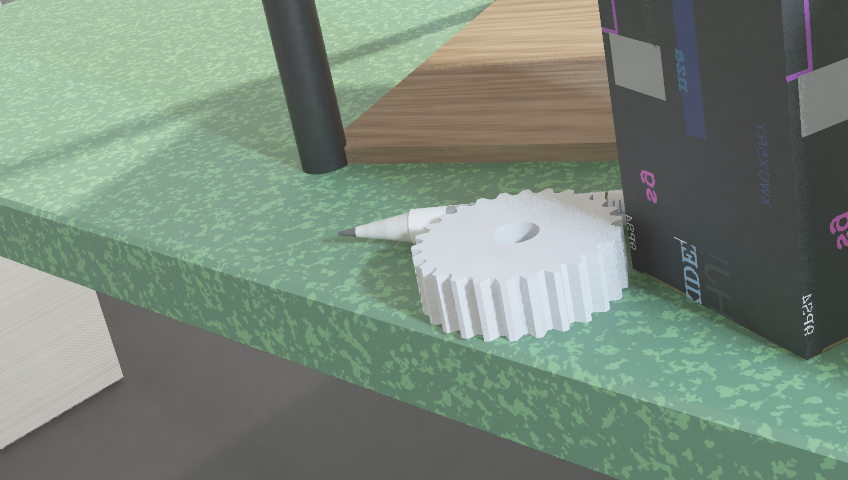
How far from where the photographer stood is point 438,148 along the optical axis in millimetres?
446

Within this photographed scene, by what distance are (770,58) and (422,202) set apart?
171 millimetres

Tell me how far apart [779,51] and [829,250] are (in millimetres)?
49

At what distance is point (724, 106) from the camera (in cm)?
28.6

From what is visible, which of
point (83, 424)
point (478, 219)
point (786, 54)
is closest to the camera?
point (786, 54)

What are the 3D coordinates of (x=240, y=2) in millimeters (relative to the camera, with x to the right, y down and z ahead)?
(-106, -137, 738)

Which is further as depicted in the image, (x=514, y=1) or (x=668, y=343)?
(x=514, y=1)

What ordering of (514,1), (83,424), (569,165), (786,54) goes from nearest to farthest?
(786,54) → (569,165) → (514,1) → (83,424)

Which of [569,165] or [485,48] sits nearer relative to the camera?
[569,165]

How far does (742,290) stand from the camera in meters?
0.305

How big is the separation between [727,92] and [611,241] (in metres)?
0.059

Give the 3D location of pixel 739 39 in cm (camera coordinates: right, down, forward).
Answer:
(6.7, -4.3, 27.3)

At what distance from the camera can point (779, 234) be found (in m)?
0.284

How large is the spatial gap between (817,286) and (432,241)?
107 mm

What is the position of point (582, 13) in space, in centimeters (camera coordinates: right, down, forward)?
(7.0, -9.9, 56.2)

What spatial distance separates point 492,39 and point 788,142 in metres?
0.293

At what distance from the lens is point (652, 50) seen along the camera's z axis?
30.4cm

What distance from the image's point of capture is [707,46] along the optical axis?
284 mm

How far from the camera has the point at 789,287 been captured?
0.288m

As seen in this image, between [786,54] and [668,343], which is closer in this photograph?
[786,54]

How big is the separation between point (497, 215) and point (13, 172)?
0.257m

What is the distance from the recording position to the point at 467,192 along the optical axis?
1.377 feet

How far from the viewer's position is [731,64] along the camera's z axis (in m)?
0.279
